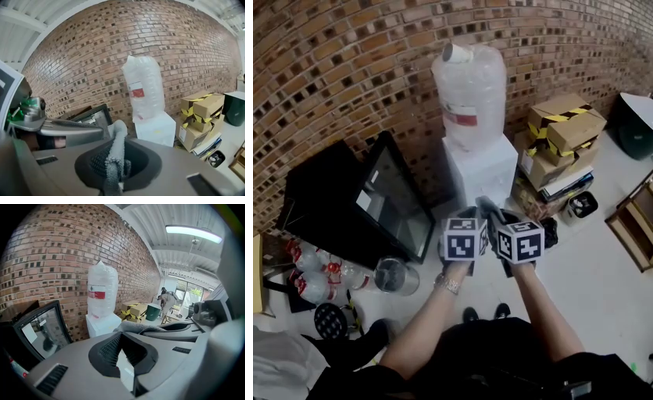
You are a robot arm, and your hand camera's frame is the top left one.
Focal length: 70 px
> I need to know which of the surface at (132, 153) and the surface at (125, 51) is farther from the camera.
The surface at (125, 51).
> I need to know which of the surface at (157, 64) and the cloth near (115, 161) is farther from the camera.
The surface at (157, 64).
> I need to know which of the surface at (153, 66) and the surface at (114, 101) is farther from the camera.
The surface at (114, 101).
> Please report the distance between the lens and the surface at (73, 102).
80.1 centimeters.
> What distance is the surface at (67, 71) from the camera at?
71.8 centimeters.
> For the log: distance between the cloth near (115, 161) and the surface at (132, 153)?
2.3 centimeters.
